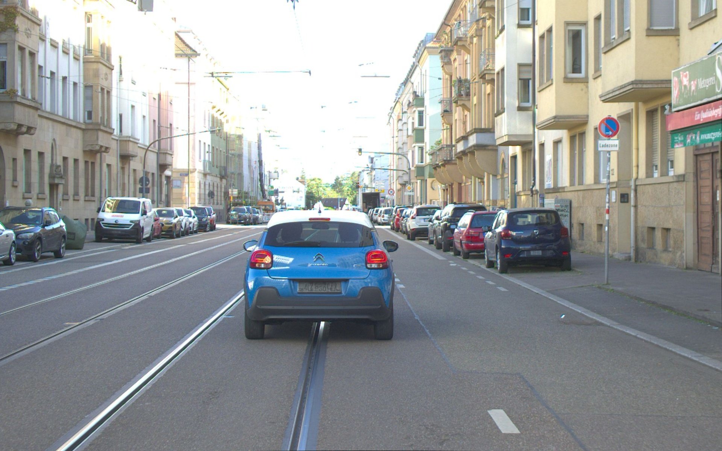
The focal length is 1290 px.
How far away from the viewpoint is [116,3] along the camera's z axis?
207 ft

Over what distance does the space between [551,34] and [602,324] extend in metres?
24.5

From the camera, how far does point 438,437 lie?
8957mm

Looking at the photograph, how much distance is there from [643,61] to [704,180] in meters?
3.08

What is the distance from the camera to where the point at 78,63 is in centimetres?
5894

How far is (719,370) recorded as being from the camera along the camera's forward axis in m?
12.8

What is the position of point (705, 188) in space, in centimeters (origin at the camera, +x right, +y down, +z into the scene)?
(743, -68, 2760)

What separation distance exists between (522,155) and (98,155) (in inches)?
824

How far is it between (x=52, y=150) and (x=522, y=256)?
29517 millimetres

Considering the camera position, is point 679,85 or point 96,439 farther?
point 679,85

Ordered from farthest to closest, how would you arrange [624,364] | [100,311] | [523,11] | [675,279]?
[523,11] > [675,279] > [100,311] > [624,364]

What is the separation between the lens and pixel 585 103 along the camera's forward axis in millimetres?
38925

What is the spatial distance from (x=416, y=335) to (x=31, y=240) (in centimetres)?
2285

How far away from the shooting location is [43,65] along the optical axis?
163ft

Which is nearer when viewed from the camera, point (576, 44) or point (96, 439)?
point (96, 439)

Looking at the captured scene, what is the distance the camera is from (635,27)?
2993 cm

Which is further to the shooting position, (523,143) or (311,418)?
(523,143)

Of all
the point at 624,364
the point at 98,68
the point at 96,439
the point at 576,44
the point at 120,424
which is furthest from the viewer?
the point at 98,68

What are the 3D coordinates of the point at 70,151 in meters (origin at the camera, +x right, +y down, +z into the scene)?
(-12.76, -3.07, 57.06)

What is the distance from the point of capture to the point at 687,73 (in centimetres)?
2831

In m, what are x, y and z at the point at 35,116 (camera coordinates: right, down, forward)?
(-11.97, -3.84, 47.67)

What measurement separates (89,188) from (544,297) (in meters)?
41.5

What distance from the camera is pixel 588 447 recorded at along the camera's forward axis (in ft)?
28.0
